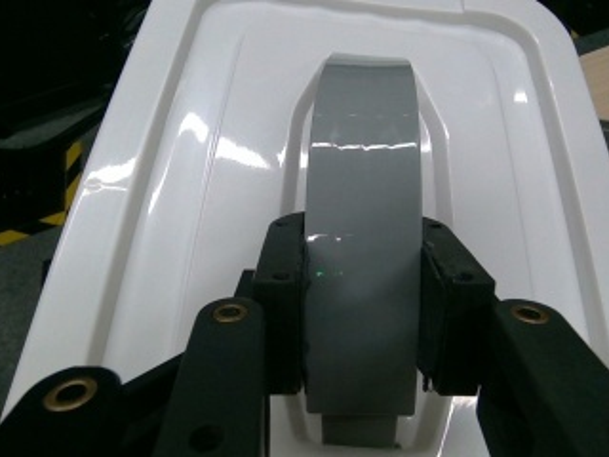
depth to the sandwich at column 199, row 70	not in frame
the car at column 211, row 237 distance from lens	car not found
white lid pixel	column 162, row 191
far object pixel column 126, row 174 vs pixel column 183, row 94	pixel column 183, row 94
